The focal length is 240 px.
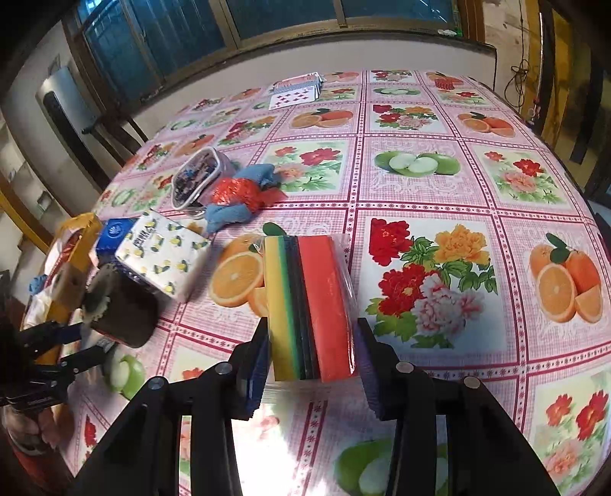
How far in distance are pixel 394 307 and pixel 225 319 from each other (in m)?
0.114

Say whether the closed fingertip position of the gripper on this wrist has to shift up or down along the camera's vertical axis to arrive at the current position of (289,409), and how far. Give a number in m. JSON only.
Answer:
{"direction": "down", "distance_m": 0.047}

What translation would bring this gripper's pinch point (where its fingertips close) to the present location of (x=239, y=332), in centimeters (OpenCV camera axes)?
(-4.9, 1.0, 1.9)

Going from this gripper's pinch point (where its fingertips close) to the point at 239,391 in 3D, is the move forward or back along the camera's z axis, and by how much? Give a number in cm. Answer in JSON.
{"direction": "back", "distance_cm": 6.1}

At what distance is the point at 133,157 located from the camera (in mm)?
419

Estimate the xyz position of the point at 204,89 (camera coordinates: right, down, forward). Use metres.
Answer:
(-0.655, -1.064, 1.038)

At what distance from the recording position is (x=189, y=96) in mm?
1075

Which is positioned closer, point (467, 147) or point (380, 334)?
point (380, 334)

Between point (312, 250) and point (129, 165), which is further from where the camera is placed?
point (129, 165)

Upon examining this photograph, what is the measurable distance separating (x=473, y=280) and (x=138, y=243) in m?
0.248

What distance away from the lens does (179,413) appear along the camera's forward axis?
0.061 metres

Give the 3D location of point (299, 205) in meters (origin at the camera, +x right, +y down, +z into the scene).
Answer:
(-0.011, -0.050, 0.199)

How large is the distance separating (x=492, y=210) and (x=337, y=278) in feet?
0.481

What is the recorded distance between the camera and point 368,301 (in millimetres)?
141

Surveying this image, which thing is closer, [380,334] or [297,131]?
[380,334]

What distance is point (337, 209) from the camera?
187 mm

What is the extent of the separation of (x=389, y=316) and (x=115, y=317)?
0.193 metres

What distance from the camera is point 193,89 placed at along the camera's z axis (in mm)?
1030

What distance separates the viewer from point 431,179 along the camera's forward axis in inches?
7.19

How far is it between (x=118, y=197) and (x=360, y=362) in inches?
19.95

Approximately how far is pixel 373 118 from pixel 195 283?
0.291 m

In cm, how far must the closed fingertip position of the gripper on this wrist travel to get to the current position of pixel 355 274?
4.6

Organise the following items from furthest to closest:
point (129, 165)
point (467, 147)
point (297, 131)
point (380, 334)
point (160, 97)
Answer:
point (160, 97) > point (129, 165) > point (297, 131) > point (467, 147) > point (380, 334)

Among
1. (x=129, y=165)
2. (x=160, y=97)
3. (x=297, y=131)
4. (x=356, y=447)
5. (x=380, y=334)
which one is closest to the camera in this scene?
(x=356, y=447)

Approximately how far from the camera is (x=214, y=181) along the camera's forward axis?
0.652ft

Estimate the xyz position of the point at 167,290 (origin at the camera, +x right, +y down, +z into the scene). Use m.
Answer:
(-0.107, 0.020, 0.150)

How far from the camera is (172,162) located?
1.133 ft
